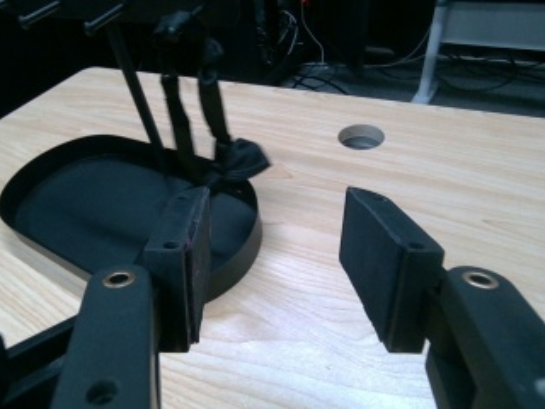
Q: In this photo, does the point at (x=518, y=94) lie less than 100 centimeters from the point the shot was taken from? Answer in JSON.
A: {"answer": false}
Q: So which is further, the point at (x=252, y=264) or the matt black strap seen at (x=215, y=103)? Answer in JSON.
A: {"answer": "point at (x=252, y=264)"}
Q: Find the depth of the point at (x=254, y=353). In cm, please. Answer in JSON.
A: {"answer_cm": 25.1}
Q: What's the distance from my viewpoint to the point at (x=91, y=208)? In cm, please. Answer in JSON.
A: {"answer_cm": 37.5}
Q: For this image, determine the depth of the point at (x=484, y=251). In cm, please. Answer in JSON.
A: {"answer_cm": 29.5}
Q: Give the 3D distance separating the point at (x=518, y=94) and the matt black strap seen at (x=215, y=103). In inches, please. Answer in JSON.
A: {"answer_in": 70.1}
